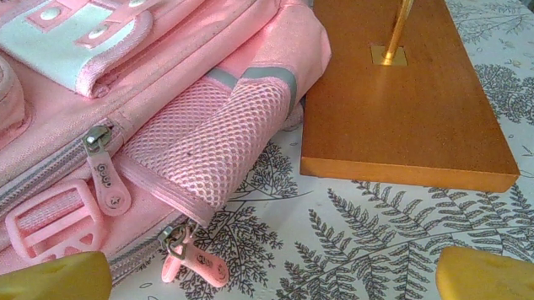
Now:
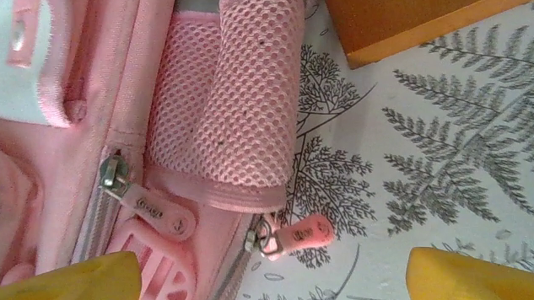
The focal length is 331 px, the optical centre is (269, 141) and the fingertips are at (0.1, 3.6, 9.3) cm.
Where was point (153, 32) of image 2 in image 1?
[186, 75]
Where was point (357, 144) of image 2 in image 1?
[279, 225]
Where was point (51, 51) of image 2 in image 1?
[114, 48]
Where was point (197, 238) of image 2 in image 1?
[119, 223]
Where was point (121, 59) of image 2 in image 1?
[155, 77]
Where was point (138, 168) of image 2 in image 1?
[116, 146]
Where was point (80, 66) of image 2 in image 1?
[122, 69]
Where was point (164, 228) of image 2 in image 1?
[103, 197]
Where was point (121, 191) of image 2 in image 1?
[94, 152]
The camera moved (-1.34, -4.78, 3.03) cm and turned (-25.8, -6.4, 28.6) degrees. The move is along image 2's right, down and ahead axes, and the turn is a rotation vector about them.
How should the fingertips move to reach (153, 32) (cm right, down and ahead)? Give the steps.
In image 1: (186, 75)
Lens distortion: small
Without the rotation = (186, 75) rotated by (25.8, 6.4, -28.6) degrees = (147, -45)
Shift in y = -45 - 32 = -77 px
Pixels from centre = -45 - 141 = -186 px
Depth = (focal length × move down - pixels from centre × move ahead) / shift = (331 × (-4.78) - (-186) × 3.03) / (-77) = (-1582.18 - (-563.58)) / (-77) = -1018.6 / (-77) = 13.2 cm
Right of the camera = (x - centre x) × depth / focal length = (153 - 269) × 13.2 / 331 = -4.6 cm
Down from the camera = (y - centre y) × depth / focal length = (32 - 141) × 13.2 / 331 = -4.3 cm
From the fingertips = (right, down, depth) - fingertips = (-4.6, -4.3, 13.2) - (0.1, 3.6, 9.3) = (-4.7, -7.9, 3.9) cm
Between the fingers? no
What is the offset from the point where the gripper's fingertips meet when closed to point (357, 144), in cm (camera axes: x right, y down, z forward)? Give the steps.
In image 1: (279, 225)
Lens distortion: small
Without the rotation = (279, 225) rotated by (25.8, 6.4, -28.6) degrees = (317, 55)
Shift in y = 55 - 144 = -89 px
Pixels from centre = 55 - 141 = -86 px
Depth = (focal length × move down - pixels from centre × move ahead) / shift = (331 × (-4.78) - (-86) × 3.03) / (-89) = (-1582.18 - (-260.58)) / (-89) = -1321.6 / (-89) = 14.8 cm
Right of the camera = (x - centre x) × depth / focal length = (357 - 269) × 14.8 / 331 = 3.9 cm
Down from the camera = (y - centre y) × depth / focal length = (144 - 141) × 14.8 / 331 = 0.1 cm
From the fingertips = (right, down, depth) - fingertips = (3.9, 0.1, 14.8) - (0.1, 3.6, 9.3) = (3.8, -3.5, 5.5) cm
Between the fingers? no
